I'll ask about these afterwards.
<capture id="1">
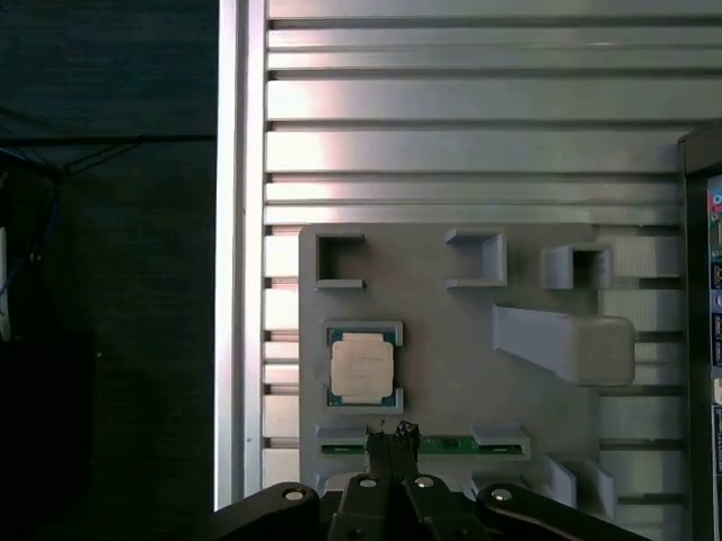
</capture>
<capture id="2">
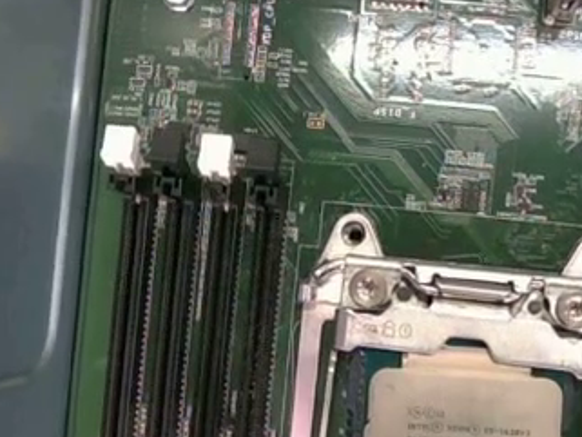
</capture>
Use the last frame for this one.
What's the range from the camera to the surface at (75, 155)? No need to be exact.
0.18 metres
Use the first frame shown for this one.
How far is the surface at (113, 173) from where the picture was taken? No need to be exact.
1.21 metres
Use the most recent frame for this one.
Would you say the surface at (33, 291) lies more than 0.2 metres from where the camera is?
no
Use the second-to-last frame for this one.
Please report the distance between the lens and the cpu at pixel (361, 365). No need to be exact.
0.31 metres
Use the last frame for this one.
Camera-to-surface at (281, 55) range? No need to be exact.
0.18 metres
